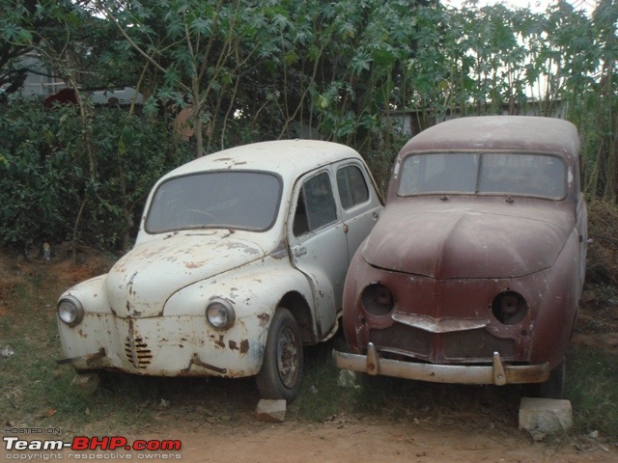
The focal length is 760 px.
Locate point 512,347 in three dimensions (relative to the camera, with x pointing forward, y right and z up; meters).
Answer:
(4.85, 1.30, -0.74)

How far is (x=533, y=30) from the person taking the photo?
29.7 feet

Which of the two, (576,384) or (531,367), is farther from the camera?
(576,384)

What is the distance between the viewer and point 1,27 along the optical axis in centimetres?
840

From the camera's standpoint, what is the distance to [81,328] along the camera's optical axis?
18.6ft

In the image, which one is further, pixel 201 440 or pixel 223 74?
pixel 223 74

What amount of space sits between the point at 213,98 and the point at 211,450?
248 inches

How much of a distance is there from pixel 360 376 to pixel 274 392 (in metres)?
0.76

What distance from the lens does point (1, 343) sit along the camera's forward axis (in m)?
7.26

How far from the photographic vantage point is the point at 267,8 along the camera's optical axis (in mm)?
8820

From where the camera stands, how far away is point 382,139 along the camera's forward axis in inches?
420

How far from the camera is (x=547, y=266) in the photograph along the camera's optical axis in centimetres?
492

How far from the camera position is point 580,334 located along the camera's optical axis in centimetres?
728

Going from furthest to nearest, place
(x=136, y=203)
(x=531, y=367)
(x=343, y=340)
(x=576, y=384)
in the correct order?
(x=136, y=203) → (x=343, y=340) → (x=576, y=384) → (x=531, y=367)

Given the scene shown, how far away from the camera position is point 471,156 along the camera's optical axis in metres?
6.27

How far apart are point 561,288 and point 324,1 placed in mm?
6732

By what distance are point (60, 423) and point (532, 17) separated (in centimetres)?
695

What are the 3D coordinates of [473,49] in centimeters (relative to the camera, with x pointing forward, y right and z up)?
(966, 209, 231)

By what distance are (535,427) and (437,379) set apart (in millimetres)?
772

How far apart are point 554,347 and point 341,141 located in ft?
20.0

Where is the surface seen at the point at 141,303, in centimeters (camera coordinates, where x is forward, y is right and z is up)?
(534, -118, -51)

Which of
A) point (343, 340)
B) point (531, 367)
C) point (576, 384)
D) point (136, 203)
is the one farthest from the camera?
point (136, 203)
